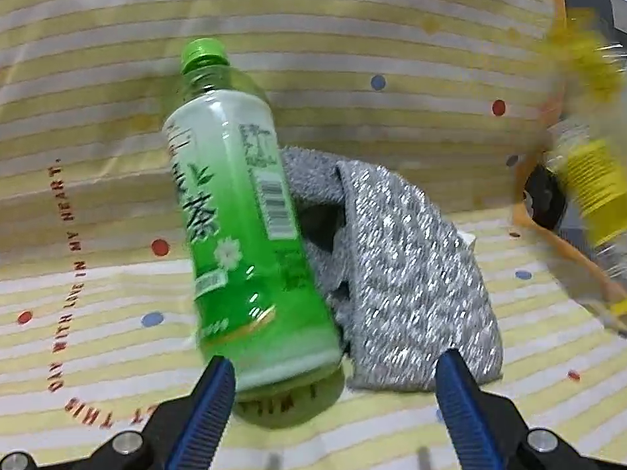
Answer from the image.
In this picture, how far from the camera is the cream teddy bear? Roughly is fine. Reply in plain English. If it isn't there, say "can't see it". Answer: can't see it
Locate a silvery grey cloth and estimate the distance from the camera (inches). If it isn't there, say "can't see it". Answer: (401, 280), 8 in
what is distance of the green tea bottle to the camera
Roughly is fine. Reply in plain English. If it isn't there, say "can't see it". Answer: The green tea bottle sits 7 in from the camera.
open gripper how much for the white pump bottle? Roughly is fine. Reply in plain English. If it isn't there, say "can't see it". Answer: can't see it
